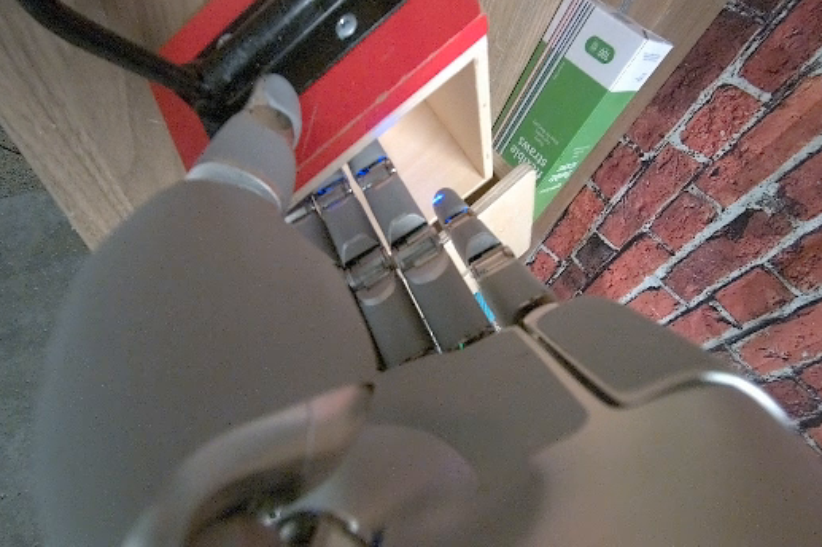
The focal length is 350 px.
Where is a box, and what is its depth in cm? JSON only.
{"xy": [597, 56], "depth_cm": 28.2}
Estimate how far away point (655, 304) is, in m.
0.682
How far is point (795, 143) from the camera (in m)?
0.465
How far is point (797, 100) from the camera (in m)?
0.452
